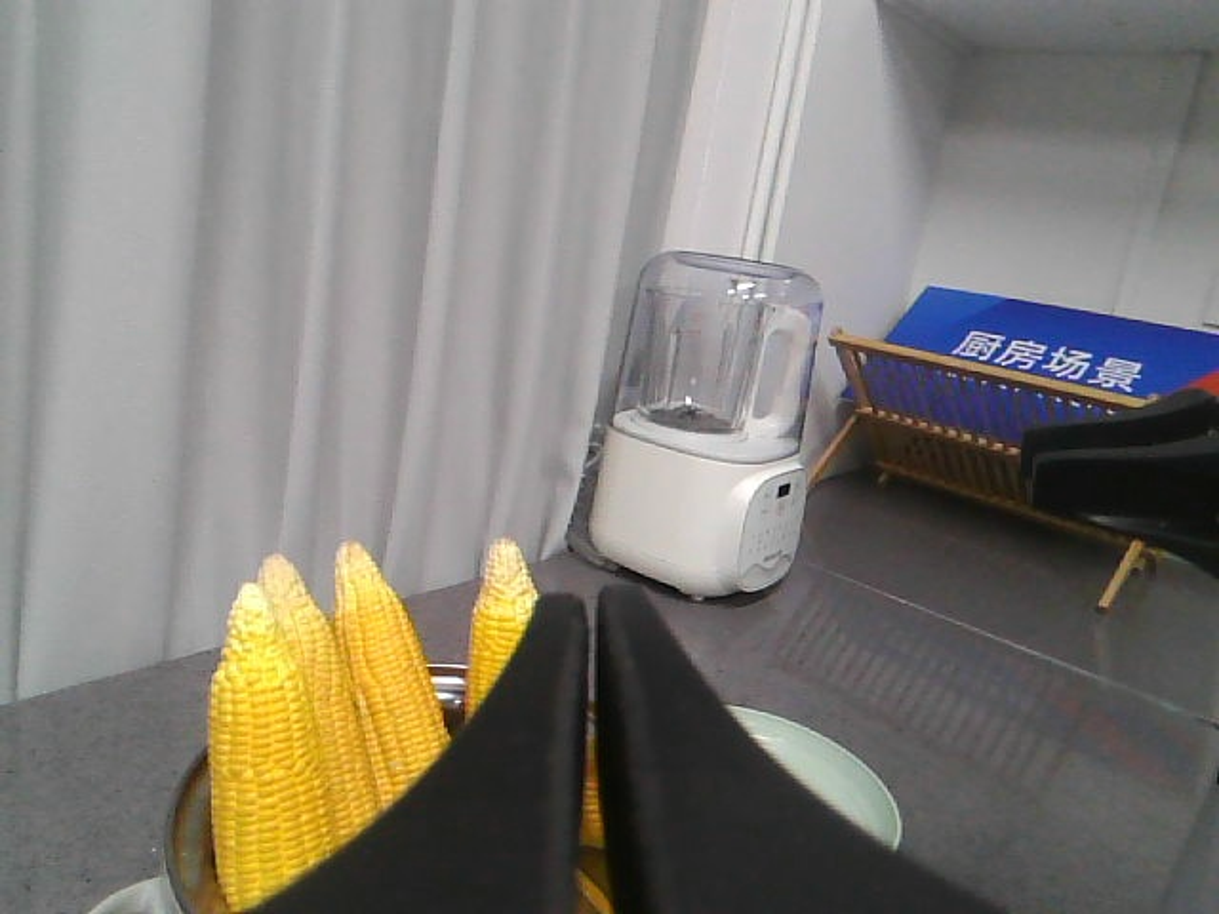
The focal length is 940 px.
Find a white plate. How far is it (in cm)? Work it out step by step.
Position in the image: (819, 762)
Edge pixels: (754, 708), (901, 829)
Size in pixels = √((901 - 754)² + (829 - 708)²) = 190 px
Real size ≈ 14.3 cm
Distance from the camera = focal length · real size / size in pixels = 940 · 14.3 / 190 = 70.7 cm
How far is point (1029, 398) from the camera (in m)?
1.24
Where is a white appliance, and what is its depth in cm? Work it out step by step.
Position in the image: (699, 480)
Edge pixels: (683, 591), (743, 259)
Size in pixels = √((743 - 683)² + (591 - 259)²) = 337 px
Real size ≈ 36.6 cm
Distance from the camera = focal length · real size / size in pixels = 940 · 36.6 / 337 = 102.1 cm
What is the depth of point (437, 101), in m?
0.80
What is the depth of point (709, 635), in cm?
94.9
